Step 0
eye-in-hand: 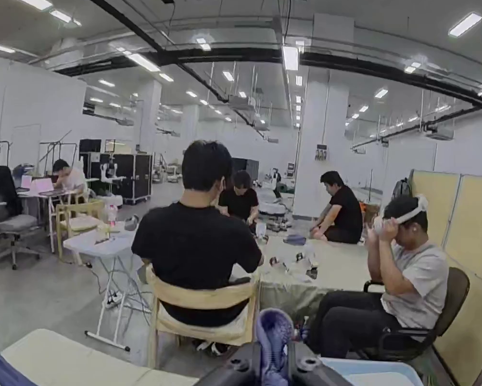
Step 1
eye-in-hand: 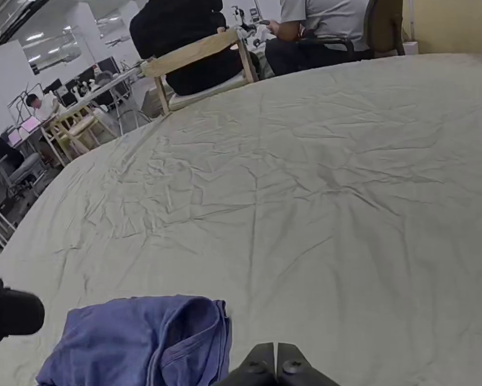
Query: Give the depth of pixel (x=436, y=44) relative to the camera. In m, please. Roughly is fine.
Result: Around 1.5 m.
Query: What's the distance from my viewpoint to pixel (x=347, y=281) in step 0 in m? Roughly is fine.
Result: 1.7 m, roughly.
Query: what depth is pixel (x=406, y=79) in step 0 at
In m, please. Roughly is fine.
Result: Roughly 5.0 m.
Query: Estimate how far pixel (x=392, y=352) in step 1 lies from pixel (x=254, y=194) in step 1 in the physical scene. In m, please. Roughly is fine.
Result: Roughly 0.3 m in a straight line.
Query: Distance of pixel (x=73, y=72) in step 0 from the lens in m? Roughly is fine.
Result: Looks like 6.5 m.
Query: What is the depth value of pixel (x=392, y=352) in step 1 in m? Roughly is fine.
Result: 0.2 m.
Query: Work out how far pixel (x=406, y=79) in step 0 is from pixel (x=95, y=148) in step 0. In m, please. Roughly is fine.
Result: They're about 7.8 m apart.
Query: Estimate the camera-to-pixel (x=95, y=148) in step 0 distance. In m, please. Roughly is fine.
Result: It's 6.8 m away.
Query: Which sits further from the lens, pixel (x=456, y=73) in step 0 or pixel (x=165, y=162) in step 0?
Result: The farther one is pixel (x=165, y=162) in step 0.
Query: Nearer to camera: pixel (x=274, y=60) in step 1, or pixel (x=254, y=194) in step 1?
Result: Pixel (x=254, y=194) in step 1 is closest.
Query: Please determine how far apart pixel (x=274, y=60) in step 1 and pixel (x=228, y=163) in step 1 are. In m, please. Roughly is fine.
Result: roughly 1.2 m
